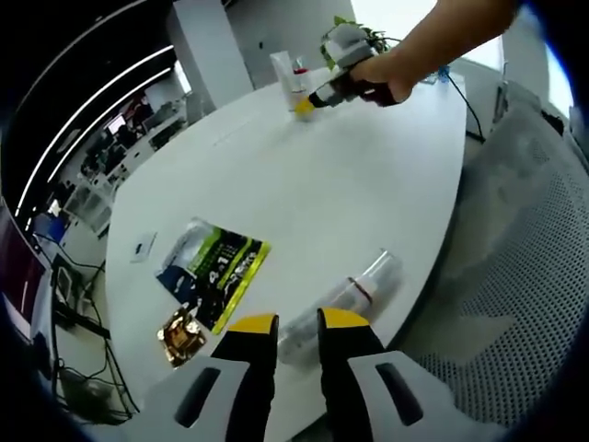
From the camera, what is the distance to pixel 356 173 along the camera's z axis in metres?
0.26

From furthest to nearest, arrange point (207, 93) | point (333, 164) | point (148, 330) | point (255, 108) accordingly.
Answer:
point (207, 93)
point (255, 108)
point (333, 164)
point (148, 330)

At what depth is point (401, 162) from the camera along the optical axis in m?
0.26

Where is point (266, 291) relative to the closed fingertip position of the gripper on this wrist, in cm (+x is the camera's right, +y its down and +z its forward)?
(-2.9, 1.9, 5.8)

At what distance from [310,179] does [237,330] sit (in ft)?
0.75

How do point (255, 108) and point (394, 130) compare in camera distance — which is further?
point (255, 108)

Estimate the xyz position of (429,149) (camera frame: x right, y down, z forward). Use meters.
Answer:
(0.225, -0.122, 0.262)

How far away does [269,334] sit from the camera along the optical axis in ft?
0.28

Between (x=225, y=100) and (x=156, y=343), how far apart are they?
3017 millimetres

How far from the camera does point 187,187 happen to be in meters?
0.37

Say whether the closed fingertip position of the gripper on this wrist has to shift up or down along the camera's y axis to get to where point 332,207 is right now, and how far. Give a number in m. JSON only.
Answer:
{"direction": "up", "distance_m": 0.066}

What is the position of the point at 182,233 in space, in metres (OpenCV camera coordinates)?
(-0.184, 0.020, 0.272)

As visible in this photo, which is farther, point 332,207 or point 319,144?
point 319,144

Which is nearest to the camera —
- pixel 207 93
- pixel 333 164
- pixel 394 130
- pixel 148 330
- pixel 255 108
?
pixel 148 330

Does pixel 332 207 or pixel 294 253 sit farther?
pixel 332 207

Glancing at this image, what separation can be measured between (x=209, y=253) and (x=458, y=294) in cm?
28.3

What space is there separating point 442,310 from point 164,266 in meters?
0.35

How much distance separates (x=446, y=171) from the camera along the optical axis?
222 mm

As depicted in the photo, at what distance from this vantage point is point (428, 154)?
0.26 m

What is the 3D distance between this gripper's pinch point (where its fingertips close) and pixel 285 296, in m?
0.05

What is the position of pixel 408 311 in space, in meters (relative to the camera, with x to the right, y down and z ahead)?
(0.094, 0.078, 0.135)

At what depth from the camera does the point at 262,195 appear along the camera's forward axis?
10.93 inches

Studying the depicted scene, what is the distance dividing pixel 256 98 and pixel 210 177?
0.67 m

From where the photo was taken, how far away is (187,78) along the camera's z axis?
6.793 feet

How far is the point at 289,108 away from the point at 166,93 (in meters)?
5.11

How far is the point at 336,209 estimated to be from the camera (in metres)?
0.23

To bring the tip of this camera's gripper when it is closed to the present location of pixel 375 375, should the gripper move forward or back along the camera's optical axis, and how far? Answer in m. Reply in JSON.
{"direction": "back", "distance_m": 0.076}
